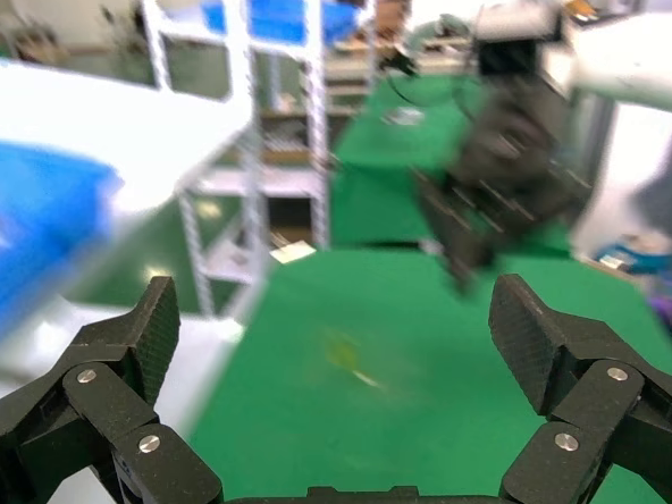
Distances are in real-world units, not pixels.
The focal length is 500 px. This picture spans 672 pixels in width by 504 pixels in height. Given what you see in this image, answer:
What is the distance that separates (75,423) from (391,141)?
1469 mm

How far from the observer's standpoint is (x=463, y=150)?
35.6cm

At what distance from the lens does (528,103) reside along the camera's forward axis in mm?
365

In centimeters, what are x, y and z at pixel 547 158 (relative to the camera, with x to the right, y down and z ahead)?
(14.0, -6.2, 33.9)

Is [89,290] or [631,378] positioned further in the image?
[89,290]

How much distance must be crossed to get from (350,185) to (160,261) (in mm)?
1300

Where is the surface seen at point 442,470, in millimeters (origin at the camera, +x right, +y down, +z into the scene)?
(107, 224, 510)

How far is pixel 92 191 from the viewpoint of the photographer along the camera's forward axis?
0.360m

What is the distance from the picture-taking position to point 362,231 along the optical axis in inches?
59.77

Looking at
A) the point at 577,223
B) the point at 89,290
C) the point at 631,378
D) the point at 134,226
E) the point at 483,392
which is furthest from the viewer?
the point at 89,290

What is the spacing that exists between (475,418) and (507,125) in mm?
353

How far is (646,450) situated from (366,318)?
0.621 meters

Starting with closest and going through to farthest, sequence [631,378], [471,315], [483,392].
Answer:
1. [631,378]
2. [483,392]
3. [471,315]

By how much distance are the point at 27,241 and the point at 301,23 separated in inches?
44.72

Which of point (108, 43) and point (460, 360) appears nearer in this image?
point (460, 360)

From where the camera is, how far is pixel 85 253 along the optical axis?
1.221 ft

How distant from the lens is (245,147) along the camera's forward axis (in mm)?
725

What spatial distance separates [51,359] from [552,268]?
0.852m

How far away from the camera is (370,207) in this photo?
1.468 meters

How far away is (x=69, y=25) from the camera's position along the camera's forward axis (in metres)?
5.050

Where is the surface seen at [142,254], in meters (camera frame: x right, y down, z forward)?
(-0.973, 0.014, 2.411)

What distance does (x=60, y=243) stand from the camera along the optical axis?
342mm

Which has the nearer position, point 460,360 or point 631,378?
point 631,378
